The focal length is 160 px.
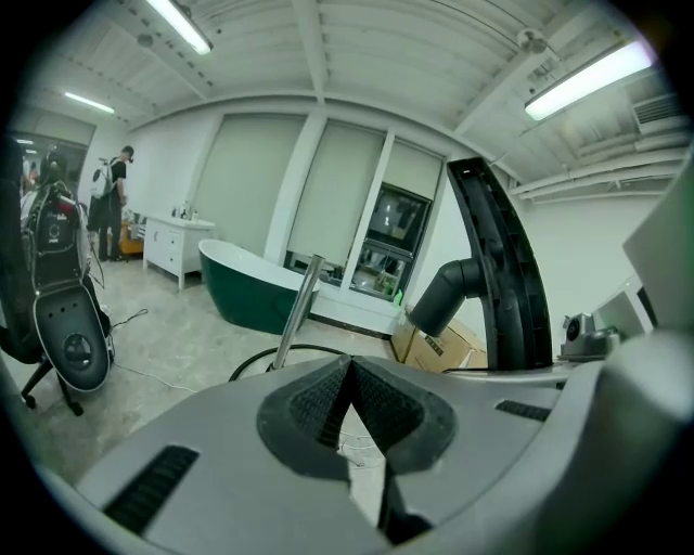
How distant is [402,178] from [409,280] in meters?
1.321

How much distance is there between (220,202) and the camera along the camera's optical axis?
177.5 cm

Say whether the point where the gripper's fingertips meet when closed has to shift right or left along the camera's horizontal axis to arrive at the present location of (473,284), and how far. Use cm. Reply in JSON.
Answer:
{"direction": "right", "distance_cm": 9.7}

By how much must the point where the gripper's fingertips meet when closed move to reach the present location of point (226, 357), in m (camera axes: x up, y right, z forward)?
(-0.541, -0.897, 0.838)

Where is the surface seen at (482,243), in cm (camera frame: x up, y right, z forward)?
(2.8, 11.5, 11.9)

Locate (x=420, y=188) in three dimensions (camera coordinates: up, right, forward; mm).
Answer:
(1121, 910, 1873)

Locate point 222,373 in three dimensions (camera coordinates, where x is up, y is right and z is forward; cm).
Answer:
(-64.3, -82.4, 81.7)

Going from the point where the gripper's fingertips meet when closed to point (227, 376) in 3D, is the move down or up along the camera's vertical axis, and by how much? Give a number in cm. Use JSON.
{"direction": "down", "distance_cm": 60.1}

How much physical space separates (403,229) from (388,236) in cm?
22.7

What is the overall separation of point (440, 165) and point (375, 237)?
1.374m

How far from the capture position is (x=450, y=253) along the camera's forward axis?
1.810 meters

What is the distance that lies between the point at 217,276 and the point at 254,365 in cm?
76.1

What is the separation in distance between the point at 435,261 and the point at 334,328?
1450 mm

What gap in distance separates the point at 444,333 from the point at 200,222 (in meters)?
2.801

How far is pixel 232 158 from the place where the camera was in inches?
66.27

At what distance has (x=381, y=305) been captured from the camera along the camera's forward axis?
1.957 m

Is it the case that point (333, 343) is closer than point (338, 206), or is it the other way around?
point (333, 343)

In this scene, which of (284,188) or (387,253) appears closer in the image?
(284,188)

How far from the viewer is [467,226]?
0.437ft

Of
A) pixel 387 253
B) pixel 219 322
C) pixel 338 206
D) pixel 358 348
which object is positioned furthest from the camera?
pixel 387 253

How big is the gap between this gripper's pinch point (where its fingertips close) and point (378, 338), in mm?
2044

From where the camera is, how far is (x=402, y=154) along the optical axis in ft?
5.833

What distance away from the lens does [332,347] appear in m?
1.536

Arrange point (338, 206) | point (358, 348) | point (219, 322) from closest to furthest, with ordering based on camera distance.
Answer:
point (219, 322)
point (358, 348)
point (338, 206)

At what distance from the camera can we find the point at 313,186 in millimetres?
1835

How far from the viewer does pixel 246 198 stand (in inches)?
70.48
